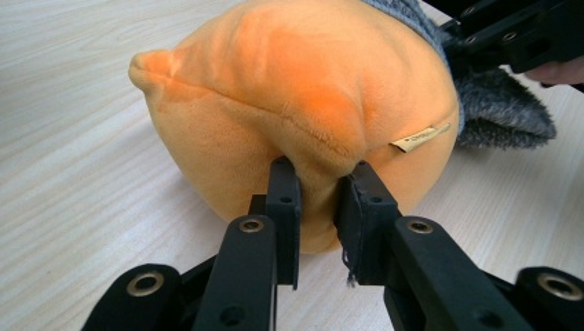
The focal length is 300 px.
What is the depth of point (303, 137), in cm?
8.6
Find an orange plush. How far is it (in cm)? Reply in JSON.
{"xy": [305, 79], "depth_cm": 9.7}
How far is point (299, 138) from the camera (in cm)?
8.7
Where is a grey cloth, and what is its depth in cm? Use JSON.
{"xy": [506, 119], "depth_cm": 17.2}
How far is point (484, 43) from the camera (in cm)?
15.2
